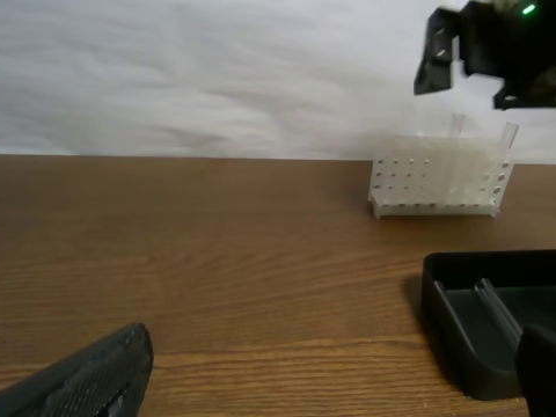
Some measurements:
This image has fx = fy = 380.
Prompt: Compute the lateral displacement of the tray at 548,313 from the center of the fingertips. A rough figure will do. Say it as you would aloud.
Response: Right by twenty-one centimetres

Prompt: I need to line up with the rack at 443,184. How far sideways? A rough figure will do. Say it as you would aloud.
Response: Right by thirteen centimetres

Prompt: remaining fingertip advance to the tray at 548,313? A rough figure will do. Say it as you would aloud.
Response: Twenty-two centimetres

